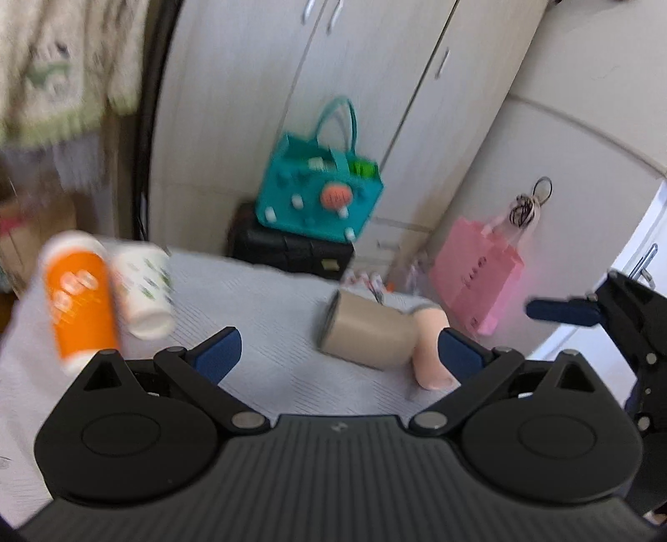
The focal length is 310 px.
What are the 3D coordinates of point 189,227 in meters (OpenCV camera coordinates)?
(-0.466, -0.099, 0.892)

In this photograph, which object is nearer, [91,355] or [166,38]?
[91,355]

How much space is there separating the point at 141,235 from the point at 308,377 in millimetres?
912

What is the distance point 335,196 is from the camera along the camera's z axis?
71.8 cm

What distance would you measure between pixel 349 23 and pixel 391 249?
0.848 m

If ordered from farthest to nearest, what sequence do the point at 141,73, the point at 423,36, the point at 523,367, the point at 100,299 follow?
the point at 423,36 > the point at 141,73 > the point at 100,299 > the point at 523,367

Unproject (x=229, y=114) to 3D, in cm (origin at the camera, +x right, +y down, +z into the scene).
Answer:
(-28.5, -38.1, 71.7)

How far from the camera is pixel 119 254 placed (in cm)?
26.2

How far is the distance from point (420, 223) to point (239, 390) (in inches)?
40.47

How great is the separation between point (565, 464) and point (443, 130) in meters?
1.041

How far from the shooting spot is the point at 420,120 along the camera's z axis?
878 mm

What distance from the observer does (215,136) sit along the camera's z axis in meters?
0.744

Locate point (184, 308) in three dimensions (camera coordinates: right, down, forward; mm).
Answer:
(-175, 57, 321)

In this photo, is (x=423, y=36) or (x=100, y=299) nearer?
(x=100, y=299)

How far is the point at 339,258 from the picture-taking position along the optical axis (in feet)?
2.798

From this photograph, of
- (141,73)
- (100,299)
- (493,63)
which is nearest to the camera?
(100,299)

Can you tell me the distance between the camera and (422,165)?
99.3cm

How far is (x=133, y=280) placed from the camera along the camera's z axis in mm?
255

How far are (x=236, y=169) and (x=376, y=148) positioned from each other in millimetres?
422

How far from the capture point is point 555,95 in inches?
28.00

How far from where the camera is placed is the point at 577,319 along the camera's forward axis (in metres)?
0.144

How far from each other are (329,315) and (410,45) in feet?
2.558

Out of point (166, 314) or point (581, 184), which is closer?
point (166, 314)
